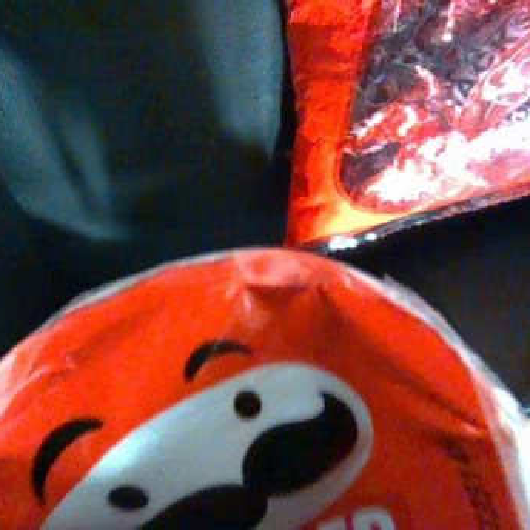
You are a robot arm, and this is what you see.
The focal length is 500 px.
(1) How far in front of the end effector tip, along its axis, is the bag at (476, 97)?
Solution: Roughly 3.4 cm.
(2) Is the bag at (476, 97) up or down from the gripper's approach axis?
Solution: Shift up.
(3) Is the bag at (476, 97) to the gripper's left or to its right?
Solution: Right, as far as I can tell.
